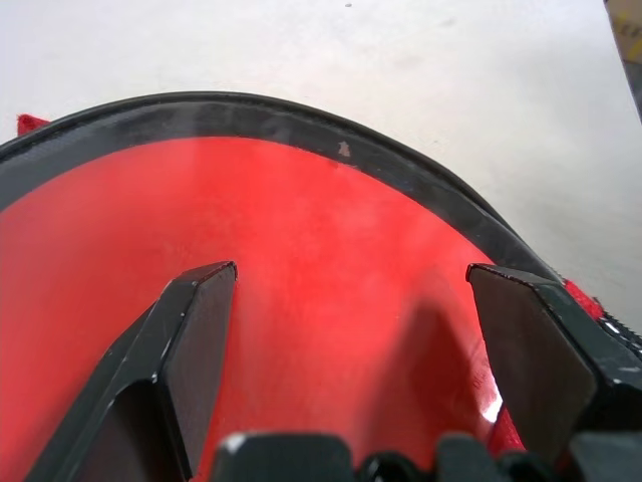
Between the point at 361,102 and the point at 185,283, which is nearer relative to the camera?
the point at 185,283

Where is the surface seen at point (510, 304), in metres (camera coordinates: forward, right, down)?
(0.083, 0.040, 0.013)

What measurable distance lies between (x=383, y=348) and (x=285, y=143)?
8.1cm

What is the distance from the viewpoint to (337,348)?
0.342 ft

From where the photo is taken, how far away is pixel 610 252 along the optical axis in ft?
0.469

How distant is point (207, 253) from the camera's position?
0.117m

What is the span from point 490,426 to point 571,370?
3.8cm

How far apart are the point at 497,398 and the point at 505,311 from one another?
0.028 metres

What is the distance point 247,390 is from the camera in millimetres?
96

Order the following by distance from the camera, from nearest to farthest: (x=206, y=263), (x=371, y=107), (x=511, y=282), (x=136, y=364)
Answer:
1. (x=136, y=364)
2. (x=511, y=282)
3. (x=206, y=263)
4. (x=371, y=107)

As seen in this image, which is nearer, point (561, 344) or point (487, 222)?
point (561, 344)

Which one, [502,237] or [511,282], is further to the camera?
[502,237]

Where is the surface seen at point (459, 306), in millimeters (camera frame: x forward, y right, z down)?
(113, 40, 18)

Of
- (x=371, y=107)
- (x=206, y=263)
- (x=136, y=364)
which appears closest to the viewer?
(x=136, y=364)

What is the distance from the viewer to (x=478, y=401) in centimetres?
9.8

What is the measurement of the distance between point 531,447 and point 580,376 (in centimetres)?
2.0

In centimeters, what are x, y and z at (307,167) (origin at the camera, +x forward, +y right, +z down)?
(13.9, -0.5, -2.6)

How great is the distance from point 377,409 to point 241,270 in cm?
5.2

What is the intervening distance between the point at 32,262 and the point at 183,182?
48mm

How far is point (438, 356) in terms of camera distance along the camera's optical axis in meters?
0.105

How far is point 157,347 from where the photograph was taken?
0.063 m

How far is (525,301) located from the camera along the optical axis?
0.077 metres

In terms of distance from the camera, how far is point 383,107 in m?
0.185
